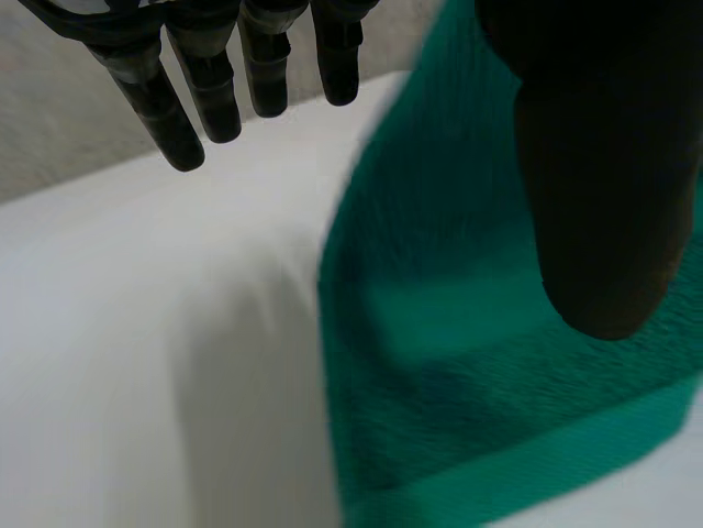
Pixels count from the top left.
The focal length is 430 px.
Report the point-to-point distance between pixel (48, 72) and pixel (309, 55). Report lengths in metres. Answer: Approx. 0.305 m
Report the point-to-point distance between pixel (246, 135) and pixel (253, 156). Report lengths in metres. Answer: Approx. 0.079 m
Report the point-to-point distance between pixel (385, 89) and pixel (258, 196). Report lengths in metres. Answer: Approx. 0.287 m
